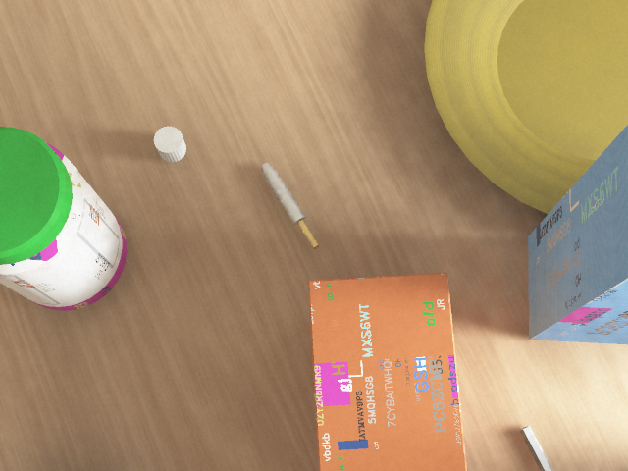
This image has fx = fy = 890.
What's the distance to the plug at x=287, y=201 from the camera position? 19.2in.
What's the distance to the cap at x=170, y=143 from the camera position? 19.3in.
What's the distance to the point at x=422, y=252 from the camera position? 19.3in.
